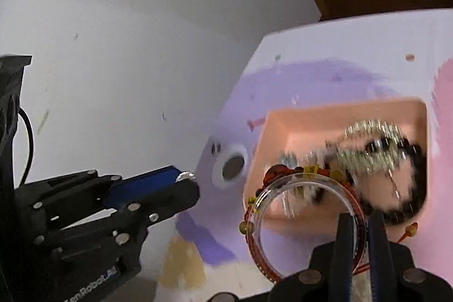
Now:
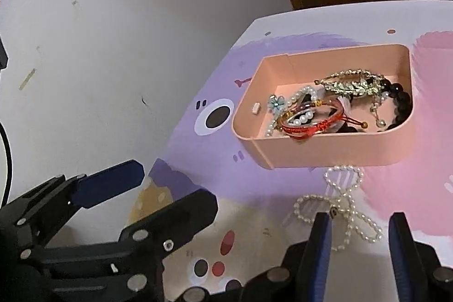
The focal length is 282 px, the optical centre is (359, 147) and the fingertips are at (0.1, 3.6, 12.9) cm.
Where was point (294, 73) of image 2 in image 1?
[304, 125]
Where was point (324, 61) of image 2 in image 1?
[335, 115]
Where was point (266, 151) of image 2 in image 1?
[281, 222]
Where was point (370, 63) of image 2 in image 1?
[385, 115]
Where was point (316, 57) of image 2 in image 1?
[325, 111]
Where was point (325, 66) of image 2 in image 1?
[337, 119]
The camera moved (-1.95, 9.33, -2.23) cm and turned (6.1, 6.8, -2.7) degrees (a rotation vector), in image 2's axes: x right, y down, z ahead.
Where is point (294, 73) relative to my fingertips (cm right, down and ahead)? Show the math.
Same point in image 1: (304, 125)
Lens distortion: small
Corrected for the turn = (304, 125) rotated by (-6.1, -6.8, 2.7) degrees = (269, 151)
Parallax in y = 151 - 73 = 78 px
Pixels from centre = 151 - 147 = 4 px
Depth = (focal length · move down - pixels from centre · move ahead) / parallax = (282 · 9.33 - 4 · (-2.23)) / 78 = (2631.06 - (-8.92)) / 78 = 2639.98 / 78 = 33.8 cm
Right of the camera ≈ -8.1 cm
Down from the camera ≈ -9.3 cm
From the fingertips = (right, down, depth) - fingertips = (-8.1, -9.3, 33.8) - (0.1, 3.6, 12.9) = (-8.2, -12.9, 20.9) cm
Would the fingertips close on that exact spot? no
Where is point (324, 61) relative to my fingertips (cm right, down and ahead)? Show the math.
Same point in image 1: (335, 115)
Lens distortion: small
Corrected for the turn = (335, 115) rotated by (-6.1, -6.8, 2.7) degrees = (302, 143)
Parallax in y = 143 - 61 = 82 px
Pixels from centre = 143 - 147 = -4 px
Depth = (focal length · move down - pixels from centre · move ahead) / parallax = (282 · 9.33 - (-4) · (-2.23)) / 82 = (2631.06 - 8.92) / 82 = 2622.14 / 82 = 32.0 cm
Right of the camera ≈ -4.1 cm
Down from the camera ≈ -10.1 cm
From the fingertips = (right, down, depth) - fingertips = (-4.1, -10.1, 32.0) - (0.1, 3.6, 12.9) = (-4.2, -13.7, 19.1) cm
Would the fingertips close on that exact spot? no
